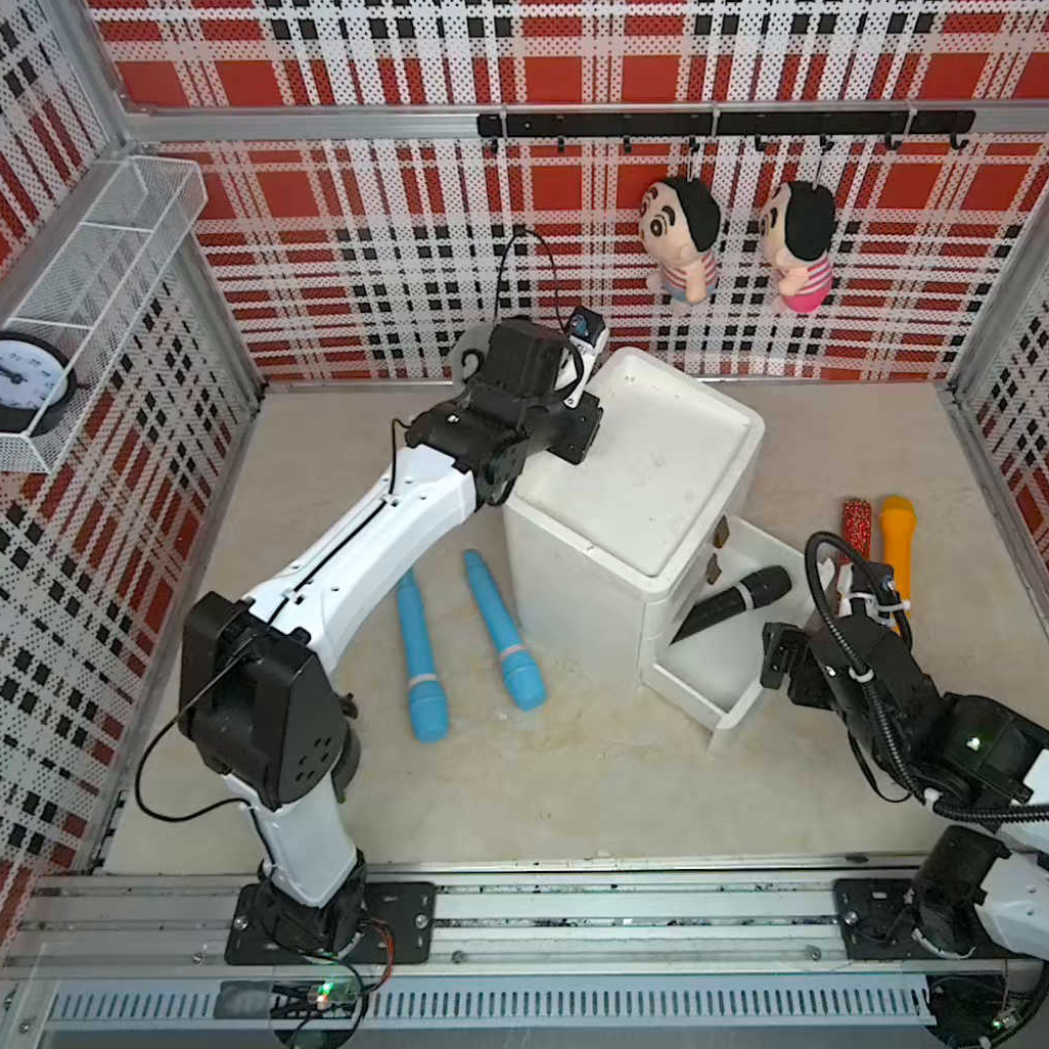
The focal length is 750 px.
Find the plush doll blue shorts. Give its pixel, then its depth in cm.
(680, 223), 93.0 cm
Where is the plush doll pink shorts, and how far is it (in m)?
(800, 220), 0.944 m
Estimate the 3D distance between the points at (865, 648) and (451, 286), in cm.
81.5
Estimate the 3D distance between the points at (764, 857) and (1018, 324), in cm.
85.1
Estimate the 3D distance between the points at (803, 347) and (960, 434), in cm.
28.3
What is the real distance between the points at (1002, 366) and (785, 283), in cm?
44.1
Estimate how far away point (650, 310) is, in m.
1.196
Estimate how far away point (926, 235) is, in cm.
107.1
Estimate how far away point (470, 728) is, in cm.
87.9
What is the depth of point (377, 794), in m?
0.839
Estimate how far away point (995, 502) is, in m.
1.113
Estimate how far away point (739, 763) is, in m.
0.858
